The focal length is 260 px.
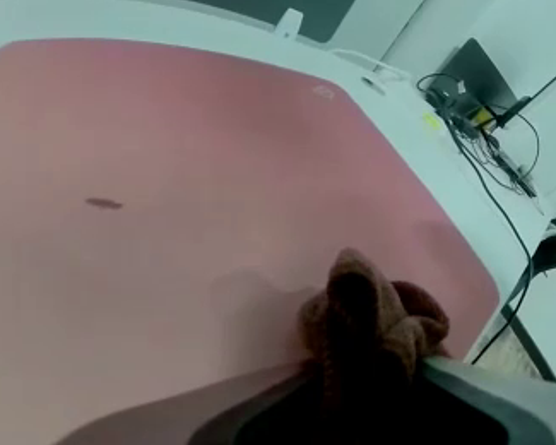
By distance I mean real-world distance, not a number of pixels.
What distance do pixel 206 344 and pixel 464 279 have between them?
23.2cm

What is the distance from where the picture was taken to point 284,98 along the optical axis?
290 millimetres

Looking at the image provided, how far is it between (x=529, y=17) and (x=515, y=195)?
0.749 m

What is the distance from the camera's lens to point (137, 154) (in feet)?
0.554

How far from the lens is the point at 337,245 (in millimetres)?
178

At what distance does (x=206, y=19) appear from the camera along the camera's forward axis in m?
0.370

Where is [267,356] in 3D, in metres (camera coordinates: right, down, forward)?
(-0.008, 0.064, 0.119)

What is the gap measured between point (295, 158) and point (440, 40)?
85.3 cm

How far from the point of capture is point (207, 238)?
0.150m

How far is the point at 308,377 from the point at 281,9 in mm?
553

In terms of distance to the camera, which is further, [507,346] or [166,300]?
[507,346]

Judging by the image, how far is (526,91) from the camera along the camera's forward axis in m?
0.902

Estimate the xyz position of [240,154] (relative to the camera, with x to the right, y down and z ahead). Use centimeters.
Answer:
(-3.0, -5.1, 20.2)

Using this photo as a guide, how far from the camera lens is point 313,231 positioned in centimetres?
17.9

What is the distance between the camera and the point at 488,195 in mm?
402

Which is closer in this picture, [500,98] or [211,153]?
[211,153]

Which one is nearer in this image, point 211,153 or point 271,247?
point 271,247

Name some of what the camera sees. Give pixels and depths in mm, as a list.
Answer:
- bunched brown cloth [370,312]: 81 mm
